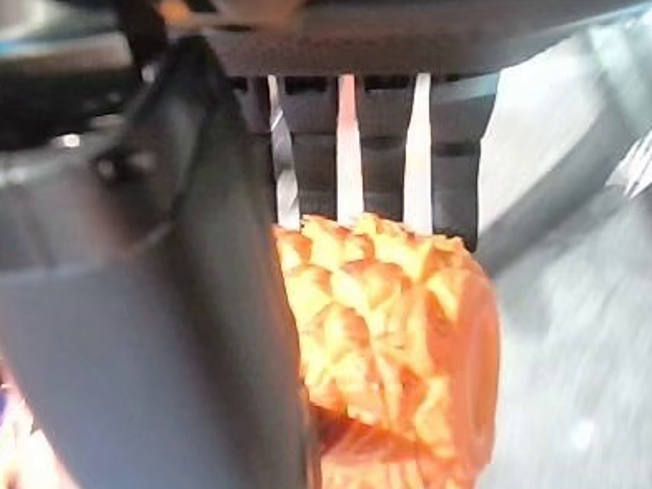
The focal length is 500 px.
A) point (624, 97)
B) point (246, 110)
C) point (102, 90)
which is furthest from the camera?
point (624, 97)

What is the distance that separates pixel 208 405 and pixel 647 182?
9.58 inches

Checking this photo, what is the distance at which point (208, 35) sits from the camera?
63 millimetres

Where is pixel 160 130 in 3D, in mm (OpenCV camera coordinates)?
(-17, -12, 50)

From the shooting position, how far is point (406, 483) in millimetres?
128

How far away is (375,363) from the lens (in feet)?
0.414

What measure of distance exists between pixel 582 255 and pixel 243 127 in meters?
0.246

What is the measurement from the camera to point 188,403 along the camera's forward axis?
0.064 metres

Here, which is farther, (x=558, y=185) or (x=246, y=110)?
(x=558, y=185)

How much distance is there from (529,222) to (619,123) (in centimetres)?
6.8

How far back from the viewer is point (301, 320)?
13.5cm

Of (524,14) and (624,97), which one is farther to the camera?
(624,97)

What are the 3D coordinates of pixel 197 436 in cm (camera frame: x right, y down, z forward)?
(-1.7, 2.5, 6.7)

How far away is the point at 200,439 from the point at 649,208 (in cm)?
24.2

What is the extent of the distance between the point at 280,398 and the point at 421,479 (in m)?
0.071

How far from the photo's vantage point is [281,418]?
77 millimetres

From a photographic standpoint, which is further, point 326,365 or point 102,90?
point 326,365

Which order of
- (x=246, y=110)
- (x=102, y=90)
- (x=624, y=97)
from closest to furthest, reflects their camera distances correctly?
(x=102, y=90), (x=246, y=110), (x=624, y=97)

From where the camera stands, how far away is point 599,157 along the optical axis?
251 mm

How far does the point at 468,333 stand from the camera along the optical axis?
0.438 ft

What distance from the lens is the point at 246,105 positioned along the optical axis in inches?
4.76

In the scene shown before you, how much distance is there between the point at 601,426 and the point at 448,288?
187 millimetres

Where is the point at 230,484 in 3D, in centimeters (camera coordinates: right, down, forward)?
(-1.4, 3.4, 7.4)
